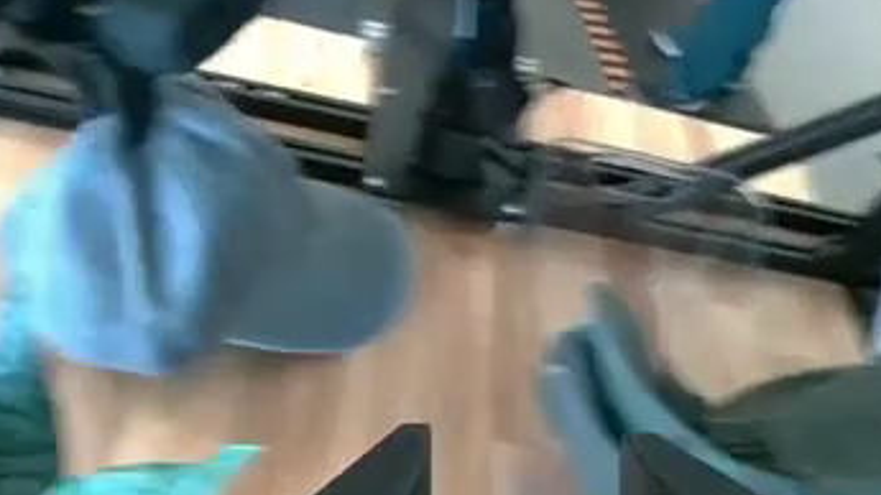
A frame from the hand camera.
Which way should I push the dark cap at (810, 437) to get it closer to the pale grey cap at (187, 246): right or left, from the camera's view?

left

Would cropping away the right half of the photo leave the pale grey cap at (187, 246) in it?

yes

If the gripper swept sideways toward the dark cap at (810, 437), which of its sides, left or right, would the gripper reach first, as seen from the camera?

left

